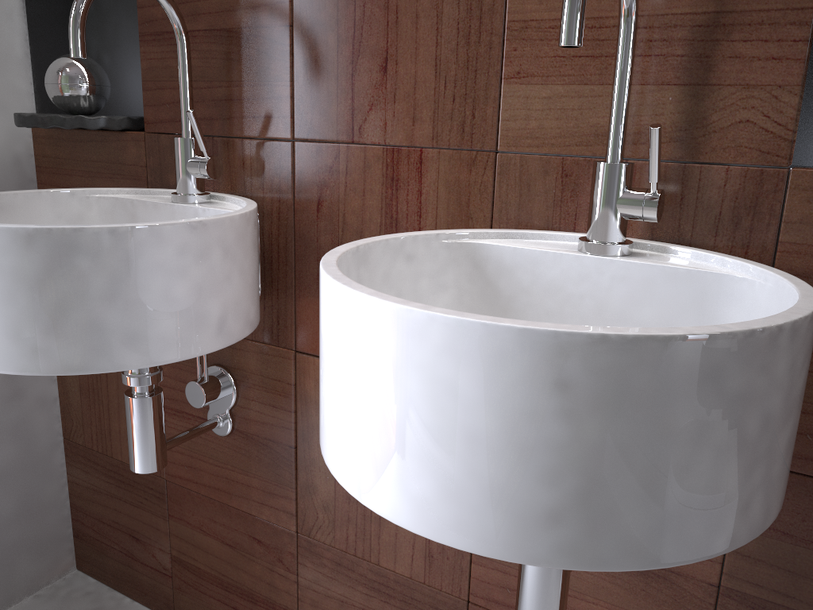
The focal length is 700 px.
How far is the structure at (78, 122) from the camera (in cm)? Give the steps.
Edges: (13, 119), (144, 124)
Physical span: about 22.9 cm
Span in the image = sqrt((144 - 13)^2 + (124 - 119)^2) = 131 px
Distance = focal length * physical span / span in the image = 700 * 22.9 / 131 = 122.4 cm
